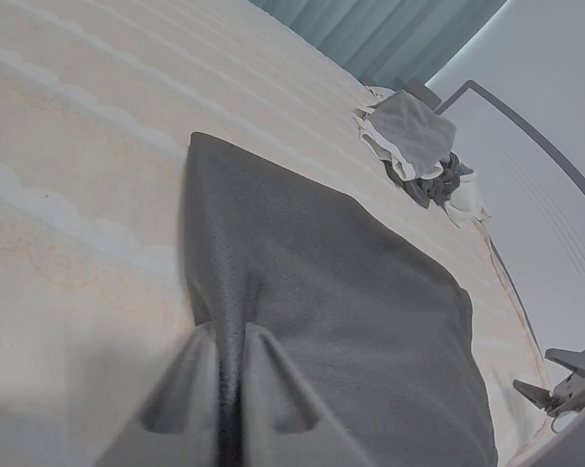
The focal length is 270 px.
sensor-to-point (112, 388) distance: 70 mm
sensor-to-point (67, 259) distance: 77 mm
sensor-to-point (139, 225) distance: 106 mm
sensor-to-point (407, 49) distance: 1409 mm
sensor-to-point (157, 52) distance: 187 mm
